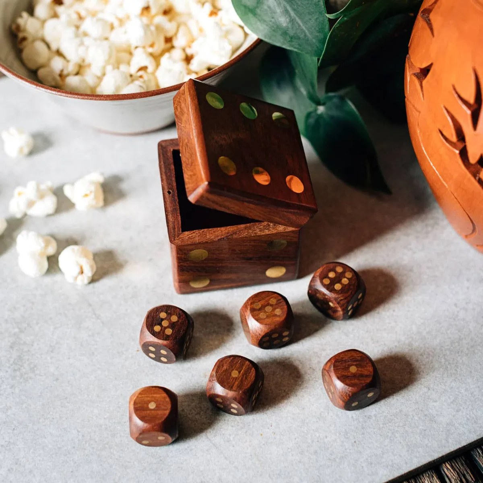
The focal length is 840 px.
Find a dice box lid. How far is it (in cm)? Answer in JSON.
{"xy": [243, 156], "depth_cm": 32.1}
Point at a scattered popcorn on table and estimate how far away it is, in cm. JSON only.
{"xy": [33, 200], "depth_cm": 38.7}
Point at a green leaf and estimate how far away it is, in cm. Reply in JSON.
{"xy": [345, 143], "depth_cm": 39.1}
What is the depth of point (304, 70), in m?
0.385
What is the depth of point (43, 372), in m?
0.350
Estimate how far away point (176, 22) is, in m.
0.398
